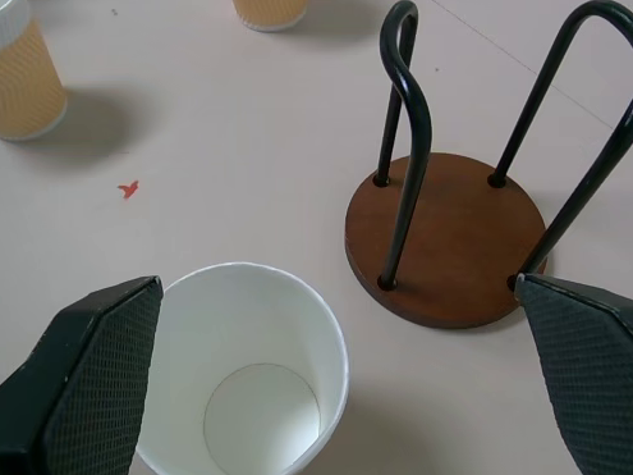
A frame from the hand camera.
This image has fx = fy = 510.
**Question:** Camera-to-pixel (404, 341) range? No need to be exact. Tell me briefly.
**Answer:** 254 millimeters, roughly.

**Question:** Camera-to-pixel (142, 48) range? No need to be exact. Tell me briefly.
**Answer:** 361 millimeters, roughly.

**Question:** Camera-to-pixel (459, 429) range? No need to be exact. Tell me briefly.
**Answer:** 232 millimeters, roughly.

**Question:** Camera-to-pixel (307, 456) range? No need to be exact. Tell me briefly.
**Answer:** 158 millimeters, roughly.

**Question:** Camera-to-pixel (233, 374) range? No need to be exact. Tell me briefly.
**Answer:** 240 millimeters, roughly.

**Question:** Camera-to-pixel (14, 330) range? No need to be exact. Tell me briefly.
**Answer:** 251 millimeters, roughly.

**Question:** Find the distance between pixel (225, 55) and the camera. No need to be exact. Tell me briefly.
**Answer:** 358 millimeters.

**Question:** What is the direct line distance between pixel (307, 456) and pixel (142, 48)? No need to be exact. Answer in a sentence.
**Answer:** My estimate is 316 millimeters.

